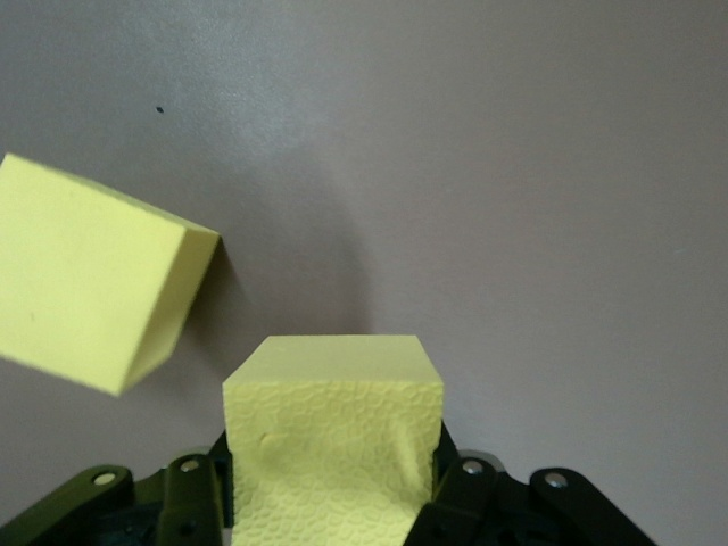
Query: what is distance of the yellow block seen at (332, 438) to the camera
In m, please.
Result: About 0.120 m.
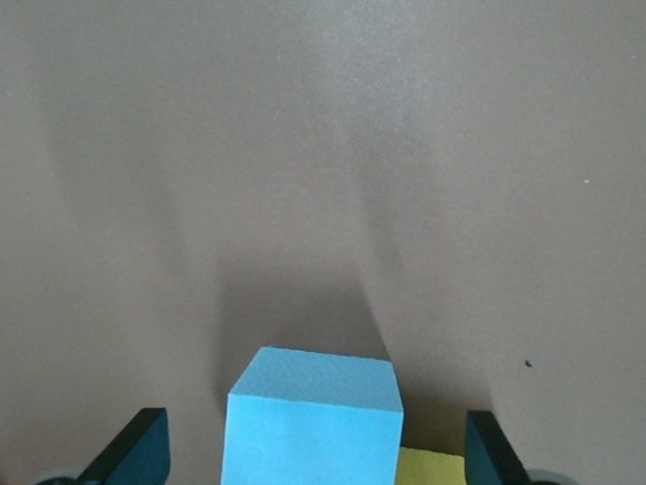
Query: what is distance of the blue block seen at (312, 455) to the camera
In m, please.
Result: About 0.167 m.
